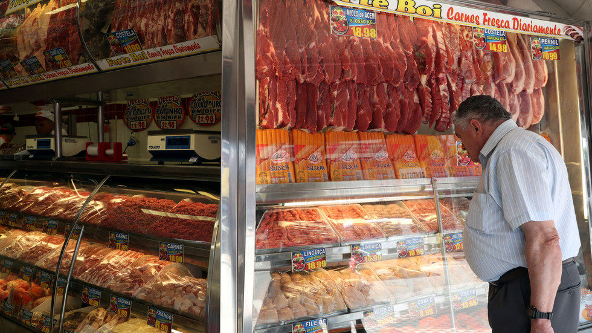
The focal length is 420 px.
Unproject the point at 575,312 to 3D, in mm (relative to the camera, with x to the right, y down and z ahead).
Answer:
(1533, 797, 2309)

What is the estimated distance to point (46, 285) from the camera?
3078 mm

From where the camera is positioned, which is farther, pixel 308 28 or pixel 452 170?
pixel 452 170

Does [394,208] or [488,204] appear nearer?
[488,204]

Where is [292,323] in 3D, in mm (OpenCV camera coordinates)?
(-19, 905, 2428)

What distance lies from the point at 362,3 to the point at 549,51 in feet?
6.31

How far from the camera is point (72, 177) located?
3.59 meters

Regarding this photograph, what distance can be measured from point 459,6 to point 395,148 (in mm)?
1062

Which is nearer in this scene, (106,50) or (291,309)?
(291,309)

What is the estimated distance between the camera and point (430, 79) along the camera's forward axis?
328 cm

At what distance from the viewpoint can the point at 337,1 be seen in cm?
251

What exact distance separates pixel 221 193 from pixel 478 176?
2091 millimetres

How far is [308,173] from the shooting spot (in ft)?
8.74

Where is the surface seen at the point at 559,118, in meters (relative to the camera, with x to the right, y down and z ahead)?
(2.24, -0.41, 3.59)

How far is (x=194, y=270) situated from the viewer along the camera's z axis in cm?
246

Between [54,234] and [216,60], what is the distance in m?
1.96

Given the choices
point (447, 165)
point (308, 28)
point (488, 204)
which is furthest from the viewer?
point (447, 165)

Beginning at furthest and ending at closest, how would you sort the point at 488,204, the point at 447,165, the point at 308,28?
the point at 447,165
the point at 308,28
the point at 488,204

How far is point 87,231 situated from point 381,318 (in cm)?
209

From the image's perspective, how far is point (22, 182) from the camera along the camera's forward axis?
12.7ft

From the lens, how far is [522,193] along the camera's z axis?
205 cm

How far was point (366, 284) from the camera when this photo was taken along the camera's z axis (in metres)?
2.69

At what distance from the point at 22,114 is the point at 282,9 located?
4839 millimetres
